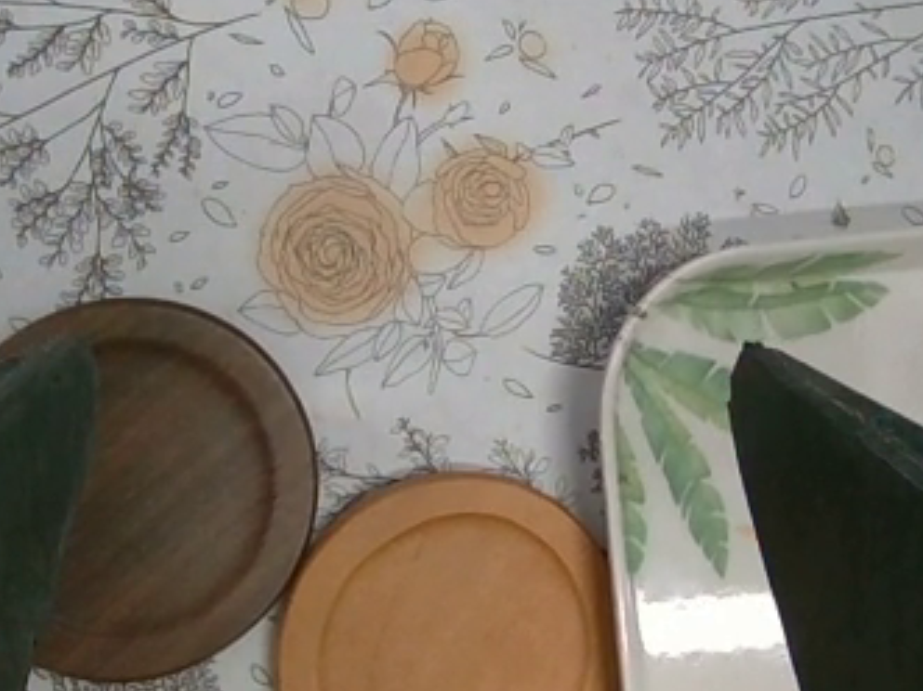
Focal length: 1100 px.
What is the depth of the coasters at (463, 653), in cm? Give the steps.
Real size ≈ 8.5 cm
Edges: (276, 671), (612, 640)
Apparent size = √((612 − 276)² + (671 − 640)²) = 337 px
Depth = focal length × real size / apparent size = 1100 × 8.5 / 337 = 27.7 cm
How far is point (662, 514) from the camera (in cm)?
28.8
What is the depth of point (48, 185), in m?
0.26
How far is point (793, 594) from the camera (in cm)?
12.7
